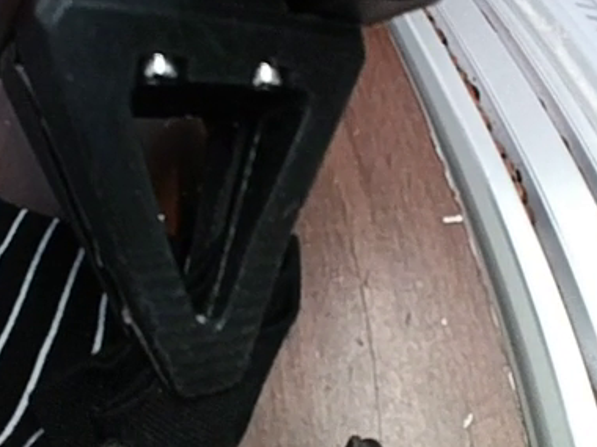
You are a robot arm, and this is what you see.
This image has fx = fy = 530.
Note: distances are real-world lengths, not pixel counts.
Question: What's the spatial distance between the spot at 203,259 and the spot at 134,58?
Answer: 1.7 inches

Question: From where this photo was taken, how far away is the spot at 134,58?
Answer: 2.9 inches

Question: how far is the spot at 354,272 from the spot at 574,377 in real life
Answer: 2.6 inches

